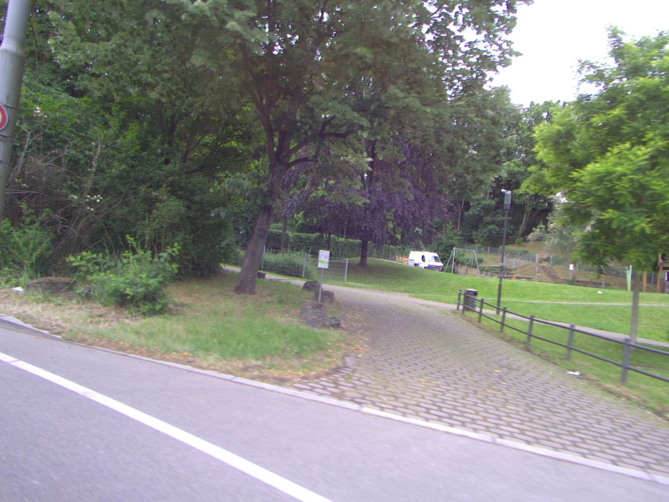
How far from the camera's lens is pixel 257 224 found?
11.5 meters

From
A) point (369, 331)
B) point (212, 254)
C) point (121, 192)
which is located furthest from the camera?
point (212, 254)

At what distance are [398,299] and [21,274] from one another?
12.8 m

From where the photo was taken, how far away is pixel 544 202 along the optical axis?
52.8m

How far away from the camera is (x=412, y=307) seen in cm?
1482

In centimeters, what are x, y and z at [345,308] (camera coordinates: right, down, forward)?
(32, 167, 1236)

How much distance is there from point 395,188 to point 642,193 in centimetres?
709

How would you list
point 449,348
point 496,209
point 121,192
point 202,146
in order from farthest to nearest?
point 496,209 > point 202,146 > point 121,192 > point 449,348

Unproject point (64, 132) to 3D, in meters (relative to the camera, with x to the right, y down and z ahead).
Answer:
(-7.20, -3.03, 11.29)

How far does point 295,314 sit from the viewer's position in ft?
31.3

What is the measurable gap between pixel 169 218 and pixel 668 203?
36.2 ft

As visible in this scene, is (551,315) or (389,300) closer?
(389,300)

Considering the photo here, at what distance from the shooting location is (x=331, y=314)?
32.9 ft

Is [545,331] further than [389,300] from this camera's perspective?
No

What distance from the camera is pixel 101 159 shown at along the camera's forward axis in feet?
38.8

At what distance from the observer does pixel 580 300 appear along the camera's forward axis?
22337 millimetres

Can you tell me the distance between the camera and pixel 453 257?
53.1 meters

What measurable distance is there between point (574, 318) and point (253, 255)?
14.7 metres

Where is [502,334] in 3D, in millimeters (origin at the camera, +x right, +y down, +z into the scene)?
(4436, 2118, 10715)

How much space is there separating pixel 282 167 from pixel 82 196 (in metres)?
5.11

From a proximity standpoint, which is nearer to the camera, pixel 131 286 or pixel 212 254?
pixel 131 286

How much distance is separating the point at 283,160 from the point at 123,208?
183 inches

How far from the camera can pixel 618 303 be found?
21007 millimetres
